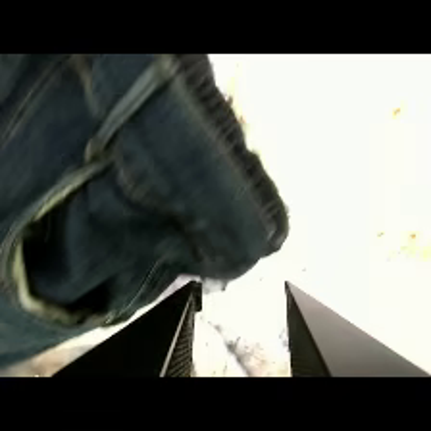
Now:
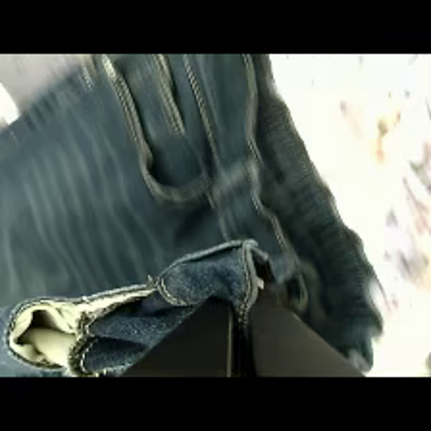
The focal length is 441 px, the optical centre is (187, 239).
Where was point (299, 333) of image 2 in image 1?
on the gripper
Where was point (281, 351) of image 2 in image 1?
on the gripper
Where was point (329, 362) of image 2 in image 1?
on the gripper
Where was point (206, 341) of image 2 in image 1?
on the gripper
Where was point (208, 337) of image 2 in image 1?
on the gripper
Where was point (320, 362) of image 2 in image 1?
on the gripper
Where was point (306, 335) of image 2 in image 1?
on the gripper
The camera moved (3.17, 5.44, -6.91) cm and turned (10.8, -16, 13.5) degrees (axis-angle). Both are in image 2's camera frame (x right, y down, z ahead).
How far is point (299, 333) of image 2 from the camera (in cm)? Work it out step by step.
Same point in image 1: it moves with the camera, so can't triangulate
Depth by eye ≈ 11.9 cm
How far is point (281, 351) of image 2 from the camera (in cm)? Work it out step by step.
Same point in image 1: it moves with the camera, so can't triangulate
Depth by eye ≈ 11.0 cm
